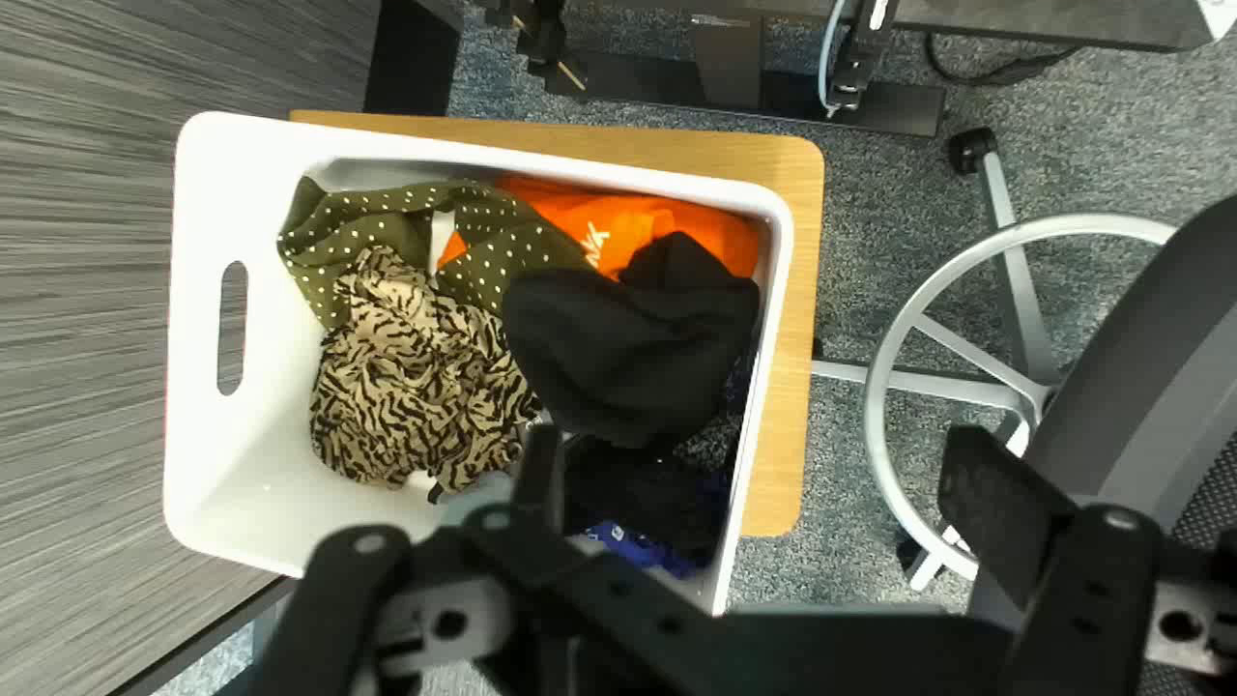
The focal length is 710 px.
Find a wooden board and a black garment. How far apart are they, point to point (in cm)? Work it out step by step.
Wooden board: pixel (770, 160), depth ≈ 52.8 cm
Black garment: pixel (638, 489), depth ≈ 49.8 cm
Difference in the image plane ≈ 25.9 cm
Depth difference = 52.8 − 49.8 = 3.0 cm
Distance = √(difference in the image plane² + depth difference²) = √(25.9² + 3.0²) = 26.1 cm
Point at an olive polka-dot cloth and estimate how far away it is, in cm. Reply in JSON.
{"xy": [345, 220], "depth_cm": 53.7}
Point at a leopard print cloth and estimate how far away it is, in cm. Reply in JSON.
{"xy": [422, 404], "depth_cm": 54.3}
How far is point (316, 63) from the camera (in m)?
0.951
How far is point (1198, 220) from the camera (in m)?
0.461
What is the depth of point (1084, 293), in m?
1.080
